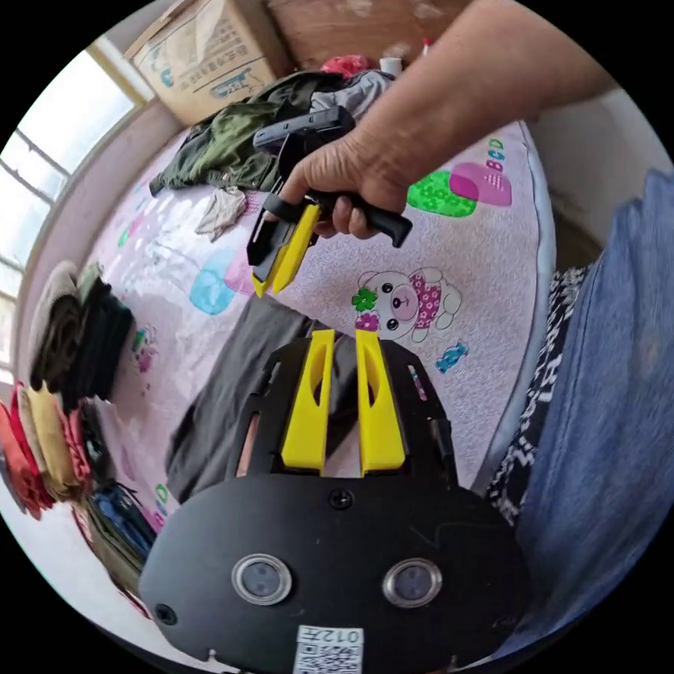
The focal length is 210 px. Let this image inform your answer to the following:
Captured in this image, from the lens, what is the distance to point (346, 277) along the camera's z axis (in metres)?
0.351

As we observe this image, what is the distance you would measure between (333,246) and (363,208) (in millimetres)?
198

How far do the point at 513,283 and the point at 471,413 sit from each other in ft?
0.729

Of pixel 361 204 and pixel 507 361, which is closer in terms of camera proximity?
pixel 361 204

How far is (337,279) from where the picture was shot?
0.354 m

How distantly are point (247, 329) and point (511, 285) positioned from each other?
1.462 feet

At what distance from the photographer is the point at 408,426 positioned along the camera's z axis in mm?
72

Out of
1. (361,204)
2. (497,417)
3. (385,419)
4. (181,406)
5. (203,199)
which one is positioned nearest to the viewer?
(385,419)

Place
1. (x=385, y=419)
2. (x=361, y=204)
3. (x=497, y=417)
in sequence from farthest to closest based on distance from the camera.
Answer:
(x=497, y=417), (x=361, y=204), (x=385, y=419)

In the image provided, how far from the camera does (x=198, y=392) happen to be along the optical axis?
359mm

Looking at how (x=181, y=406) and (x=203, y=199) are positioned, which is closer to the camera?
(x=181, y=406)

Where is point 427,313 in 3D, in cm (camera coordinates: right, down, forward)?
(13.5, -3.5, 30.1)

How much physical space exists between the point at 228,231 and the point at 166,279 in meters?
0.227

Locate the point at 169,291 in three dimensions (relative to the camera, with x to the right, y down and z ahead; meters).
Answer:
(-0.437, -0.120, 0.449)

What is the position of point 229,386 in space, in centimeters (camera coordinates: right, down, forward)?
(-17.7, 8.2, 32.1)

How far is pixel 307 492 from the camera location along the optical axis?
48 millimetres

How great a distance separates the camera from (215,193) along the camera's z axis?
49.8cm

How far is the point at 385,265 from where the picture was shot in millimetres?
341

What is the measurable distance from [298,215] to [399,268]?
0.206m

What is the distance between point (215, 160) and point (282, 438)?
30.79 inches

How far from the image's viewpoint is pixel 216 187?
0.505 meters

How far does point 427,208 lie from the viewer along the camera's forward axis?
0.350 m

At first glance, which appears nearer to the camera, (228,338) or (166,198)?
(228,338)
